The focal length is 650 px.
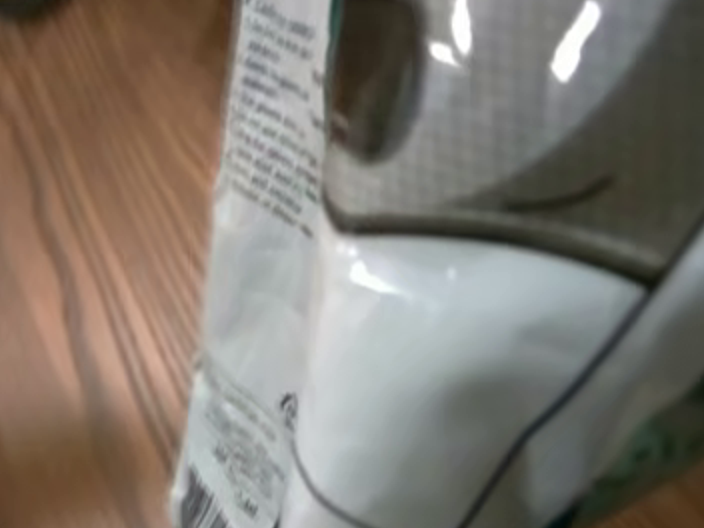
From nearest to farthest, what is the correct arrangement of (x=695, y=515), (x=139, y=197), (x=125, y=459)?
(x=695, y=515) → (x=125, y=459) → (x=139, y=197)

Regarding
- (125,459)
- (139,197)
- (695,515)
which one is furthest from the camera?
(139,197)

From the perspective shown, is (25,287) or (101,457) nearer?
(101,457)

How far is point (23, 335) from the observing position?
37.3 centimetres

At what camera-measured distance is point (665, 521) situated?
211mm

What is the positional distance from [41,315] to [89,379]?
0.058m

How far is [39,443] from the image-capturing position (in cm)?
34.4

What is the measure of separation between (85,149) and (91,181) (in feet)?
0.083

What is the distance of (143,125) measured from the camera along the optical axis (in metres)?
0.380

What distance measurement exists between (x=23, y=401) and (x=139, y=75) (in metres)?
0.199

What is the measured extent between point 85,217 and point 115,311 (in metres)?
0.068

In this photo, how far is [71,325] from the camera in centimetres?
35.8

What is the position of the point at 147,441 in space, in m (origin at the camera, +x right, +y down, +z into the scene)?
(-0.096, 0.083, 0.314)

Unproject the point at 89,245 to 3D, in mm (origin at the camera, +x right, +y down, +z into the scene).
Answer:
(-148, -11, 370)

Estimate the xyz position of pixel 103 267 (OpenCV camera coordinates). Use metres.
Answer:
(-0.136, 0.001, 0.360)

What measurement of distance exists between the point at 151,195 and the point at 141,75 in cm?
8.7

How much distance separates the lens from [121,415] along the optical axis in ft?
1.068

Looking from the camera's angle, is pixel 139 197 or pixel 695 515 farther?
pixel 139 197

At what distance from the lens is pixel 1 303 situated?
15.34 inches

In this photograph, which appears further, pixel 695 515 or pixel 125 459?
pixel 125 459

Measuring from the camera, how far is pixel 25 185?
0.413 metres

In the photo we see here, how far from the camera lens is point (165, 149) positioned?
0.365 metres

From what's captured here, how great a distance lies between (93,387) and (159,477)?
6.5cm
